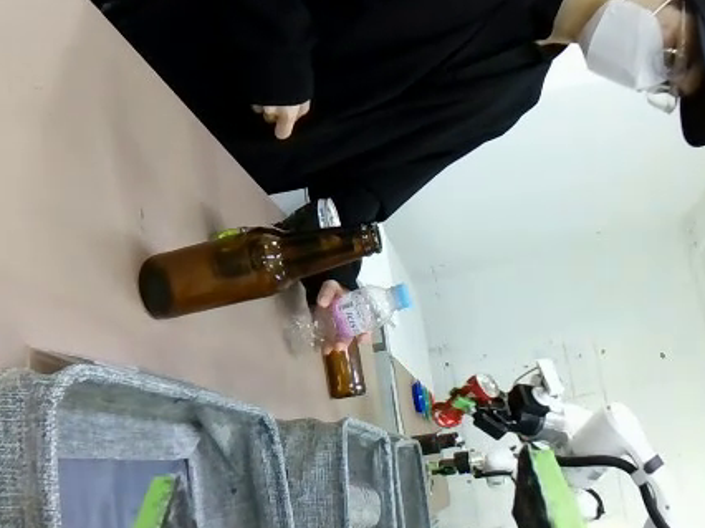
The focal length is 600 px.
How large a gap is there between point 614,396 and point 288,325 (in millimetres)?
3413

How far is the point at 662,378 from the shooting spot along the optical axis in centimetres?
350.9

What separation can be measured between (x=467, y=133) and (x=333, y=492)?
1.752 ft

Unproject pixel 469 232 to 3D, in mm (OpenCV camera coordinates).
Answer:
(726, -201, 3697)

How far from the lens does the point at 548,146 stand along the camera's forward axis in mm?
2892

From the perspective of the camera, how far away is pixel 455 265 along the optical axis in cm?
411.0

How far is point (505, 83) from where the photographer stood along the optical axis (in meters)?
0.767

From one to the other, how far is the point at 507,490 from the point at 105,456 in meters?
3.341

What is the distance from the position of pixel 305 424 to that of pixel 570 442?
0.658 metres

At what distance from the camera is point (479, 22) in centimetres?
69.5

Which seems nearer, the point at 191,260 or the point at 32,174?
the point at 32,174

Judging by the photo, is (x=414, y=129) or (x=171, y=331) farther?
(x=414, y=129)

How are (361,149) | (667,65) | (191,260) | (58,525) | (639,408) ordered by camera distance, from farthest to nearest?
(639,408) → (361,149) → (667,65) → (191,260) → (58,525)

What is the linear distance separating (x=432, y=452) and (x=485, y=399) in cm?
122.9

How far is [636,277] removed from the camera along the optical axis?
12.327 feet

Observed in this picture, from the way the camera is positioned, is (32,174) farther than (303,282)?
No

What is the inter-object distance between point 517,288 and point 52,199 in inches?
152.16

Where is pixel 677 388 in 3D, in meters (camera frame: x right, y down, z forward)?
(2.122, 0.763, 3.455)

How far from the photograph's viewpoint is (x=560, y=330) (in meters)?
3.830

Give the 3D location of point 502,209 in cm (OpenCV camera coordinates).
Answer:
(88.0, -32.9, 345.9)

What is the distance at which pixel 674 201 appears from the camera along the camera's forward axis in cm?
341.2

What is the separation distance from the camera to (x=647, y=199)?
3.386 m

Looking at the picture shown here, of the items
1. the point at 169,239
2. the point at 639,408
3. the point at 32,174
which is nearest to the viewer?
the point at 32,174
